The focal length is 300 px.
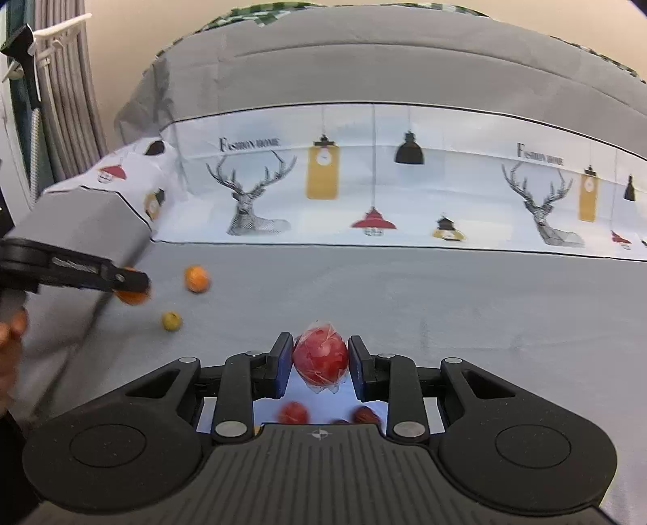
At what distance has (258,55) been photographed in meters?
0.50

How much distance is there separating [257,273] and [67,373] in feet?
1.11

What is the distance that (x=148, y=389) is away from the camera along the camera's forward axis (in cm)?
7.3

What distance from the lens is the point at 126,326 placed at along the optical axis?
0.38 m

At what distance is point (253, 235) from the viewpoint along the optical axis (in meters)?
0.55

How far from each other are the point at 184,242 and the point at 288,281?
254 millimetres

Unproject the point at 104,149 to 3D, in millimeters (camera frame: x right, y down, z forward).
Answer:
(-779, -436, 843)

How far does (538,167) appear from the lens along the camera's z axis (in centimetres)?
48.6

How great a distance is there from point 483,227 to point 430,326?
0.28 m

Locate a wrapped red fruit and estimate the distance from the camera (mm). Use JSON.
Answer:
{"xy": [320, 358], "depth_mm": 131}

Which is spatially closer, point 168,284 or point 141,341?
point 141,341

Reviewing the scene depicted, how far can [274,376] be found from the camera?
0.10m

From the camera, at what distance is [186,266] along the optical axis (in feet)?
1.60

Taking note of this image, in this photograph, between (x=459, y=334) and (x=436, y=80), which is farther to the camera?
(x=436, y=80)

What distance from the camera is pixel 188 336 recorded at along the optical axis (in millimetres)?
367

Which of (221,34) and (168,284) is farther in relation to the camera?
(221,34)

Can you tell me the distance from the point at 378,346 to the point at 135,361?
30.6cm

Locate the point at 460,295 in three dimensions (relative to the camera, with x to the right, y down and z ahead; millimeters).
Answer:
(194, 36, 388)
